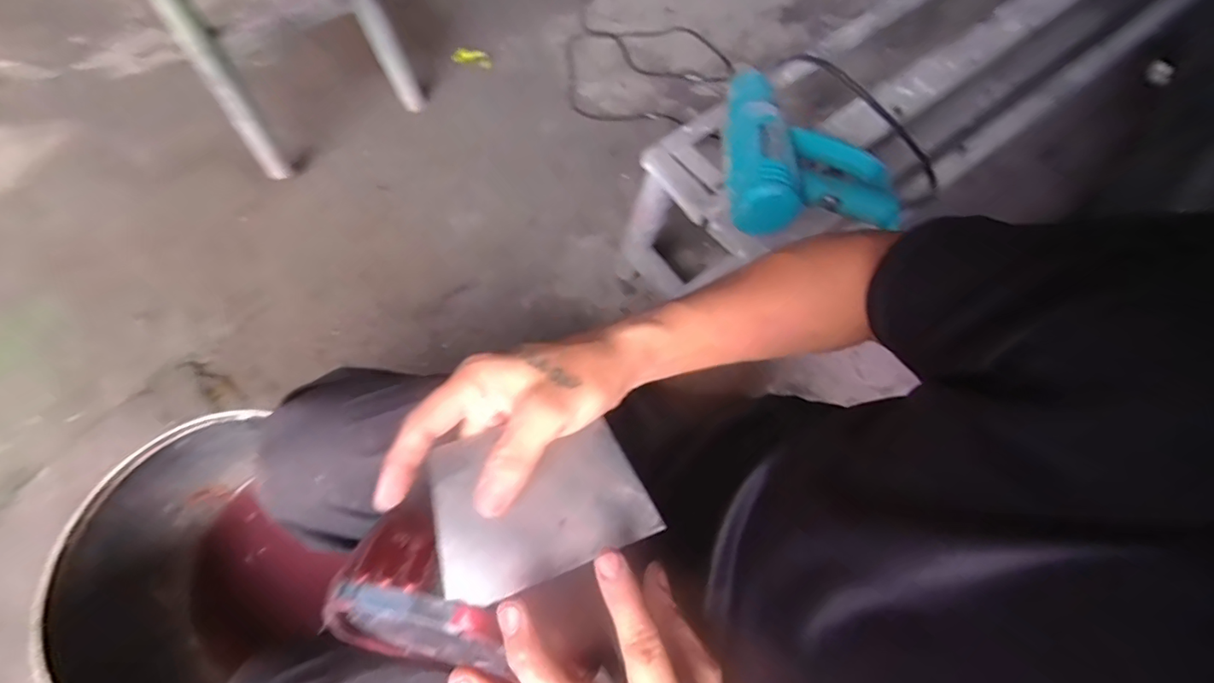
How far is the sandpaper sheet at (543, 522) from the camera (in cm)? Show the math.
Endpoints: (441, 583), (647, 492)
True span ~ 13.1 cm
Span in the image = sqrt((647 - 441)**2 + (583 - 492)**2) = 225 px
Focal length ~ 510 px
Depth = focal length * true span / span in the image = 510 * 13.1 / 225 = 29.7 cm
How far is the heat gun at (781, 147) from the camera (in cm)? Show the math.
Endpoints: (728, 201), (899, 201)
True span ~ 19.8 cm
Span in the image = 899 - 728 = 171 px
Depth = focal length * true span / span in the image = 510 * 19.8 / 171 = 59.1 cm
